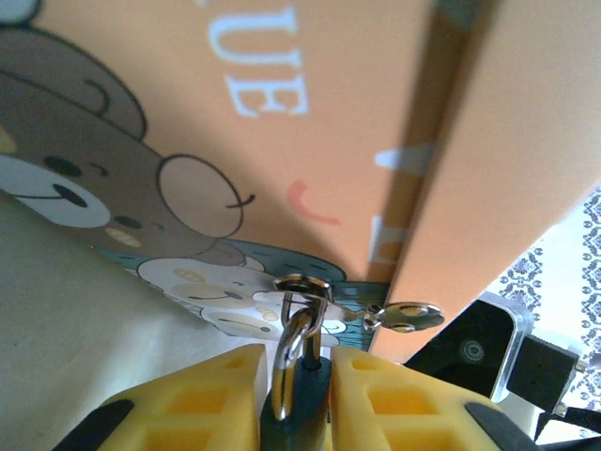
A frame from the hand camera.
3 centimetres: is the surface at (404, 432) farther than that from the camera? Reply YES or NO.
YES

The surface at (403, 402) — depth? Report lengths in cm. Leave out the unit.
7.0

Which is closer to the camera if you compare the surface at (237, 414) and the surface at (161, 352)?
surface at (237, 414)

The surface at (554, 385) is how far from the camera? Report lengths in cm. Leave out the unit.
13.5

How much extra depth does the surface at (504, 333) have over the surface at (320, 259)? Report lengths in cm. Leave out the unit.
7.5

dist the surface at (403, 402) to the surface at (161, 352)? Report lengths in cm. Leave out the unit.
7.9

